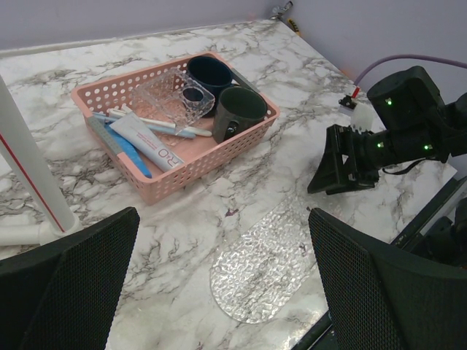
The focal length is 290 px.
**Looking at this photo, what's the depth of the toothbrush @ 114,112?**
That's 49.4 centimeters.

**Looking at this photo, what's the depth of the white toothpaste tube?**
That's 48.2 centimeters.

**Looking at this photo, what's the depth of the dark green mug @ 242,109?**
That's 53.4 centimeters.

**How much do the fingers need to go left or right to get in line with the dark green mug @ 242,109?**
2.0 centimeters right to line up with the dark green mug @ 242,109.

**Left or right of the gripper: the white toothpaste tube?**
The white toothpaste tube? left.

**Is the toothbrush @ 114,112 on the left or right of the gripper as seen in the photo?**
Left for the toothbrush @ 114,112.

